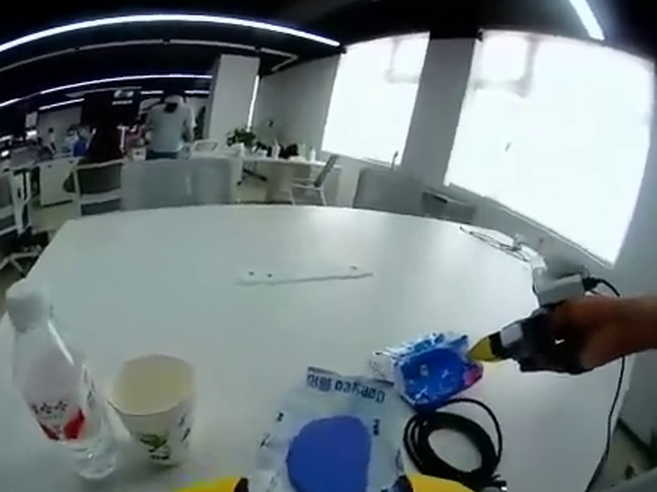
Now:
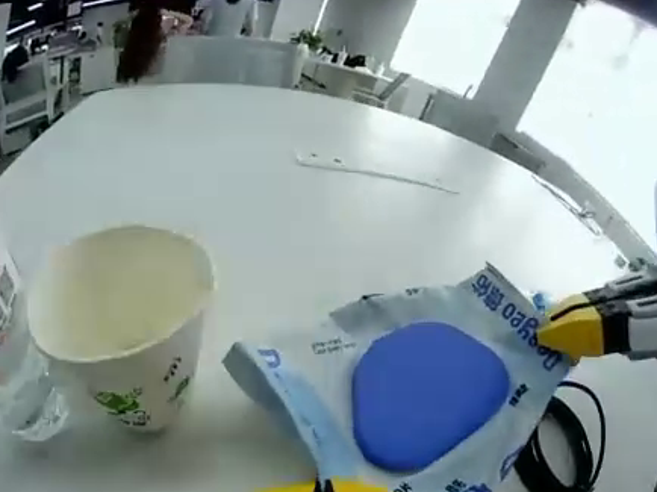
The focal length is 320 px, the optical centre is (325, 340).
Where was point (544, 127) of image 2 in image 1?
[468, 175]
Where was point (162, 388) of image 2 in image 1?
[178, 432]
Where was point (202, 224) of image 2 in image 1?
[179, 344]
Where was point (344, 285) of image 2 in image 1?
[277, 371]
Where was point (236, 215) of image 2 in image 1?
[201, 334]
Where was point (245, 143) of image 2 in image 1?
[199, 271]
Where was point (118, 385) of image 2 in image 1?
[156, 429]
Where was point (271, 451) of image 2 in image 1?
[240, 469]
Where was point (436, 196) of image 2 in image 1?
[352, 284]
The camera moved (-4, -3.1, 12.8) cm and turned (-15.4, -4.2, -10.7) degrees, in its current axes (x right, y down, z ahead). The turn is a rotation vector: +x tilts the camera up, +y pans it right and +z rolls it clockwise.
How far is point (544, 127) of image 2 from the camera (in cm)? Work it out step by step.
In image 1: (468, 175)
Lens distortion: too large to triangulate
Depth by eye: about 180.4 cm
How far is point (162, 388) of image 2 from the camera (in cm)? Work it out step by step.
In image 1: (178, 432)
Lens distortion: too large to triangulate
Depth by eye: about 10.8 cm
